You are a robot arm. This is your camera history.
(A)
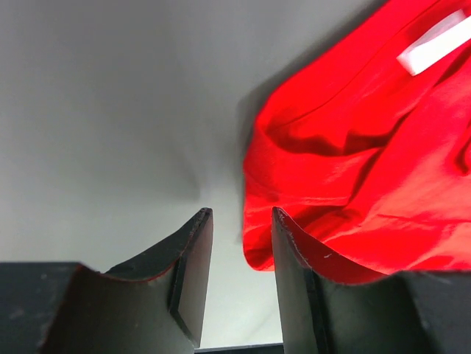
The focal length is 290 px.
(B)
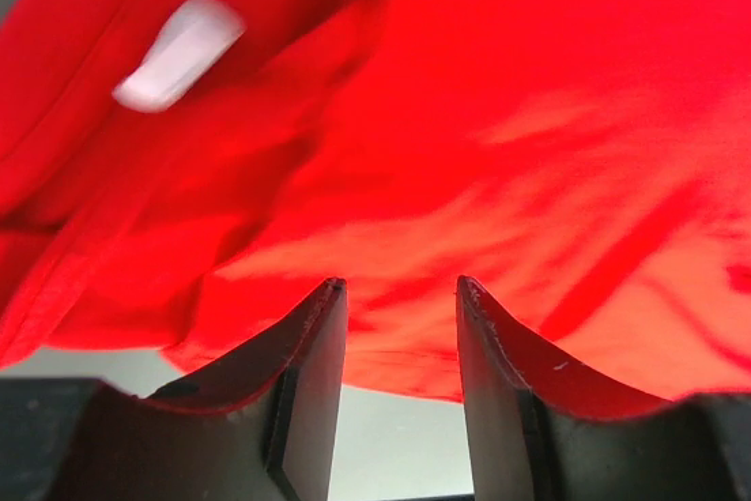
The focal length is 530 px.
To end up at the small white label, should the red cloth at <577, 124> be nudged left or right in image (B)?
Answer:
Left.
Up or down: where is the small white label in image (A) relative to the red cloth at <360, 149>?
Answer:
Up.
